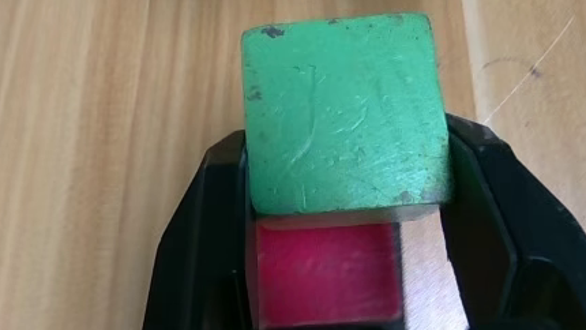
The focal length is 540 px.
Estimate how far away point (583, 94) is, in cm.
21.2
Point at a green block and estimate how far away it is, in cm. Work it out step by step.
Location: (345, 123)
Edge pixels: (245, 129), (443, 112)
Apparent size = sqrt((443 - 245)^2 + (129 - 112)^2) = 199 px
Real size: about 4.1 cm
Depth = focal length * real size / apparent size = 540 * 4.1 / 199 = 11.1 cm
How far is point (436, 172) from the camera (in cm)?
10.7
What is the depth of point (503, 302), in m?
0.084
